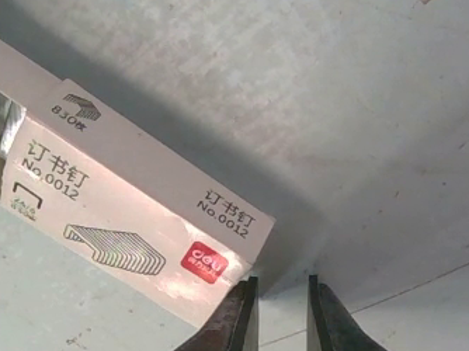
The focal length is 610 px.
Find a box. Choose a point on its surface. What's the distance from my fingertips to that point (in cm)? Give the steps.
Where the fingertips would meet: at (280, 292), depth ≈ 14.9 cm
Box: at (16, 128), depth ≈ 12.2 cm
Ahead = object depth - fingertip depth = 12.2 - 14.9 = -2.7 cm
Right of the fingertips ≈ -5.3 cm
Down from the fingertips ≈ -3.6 cm
Straight-line distance = √(ahead² + right² + down²) = √((-2.7)² + (-5.3)² + (-3.6)²) = 7.0 cm
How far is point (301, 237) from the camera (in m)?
0.141
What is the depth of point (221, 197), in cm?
12.9
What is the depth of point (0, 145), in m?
0.127
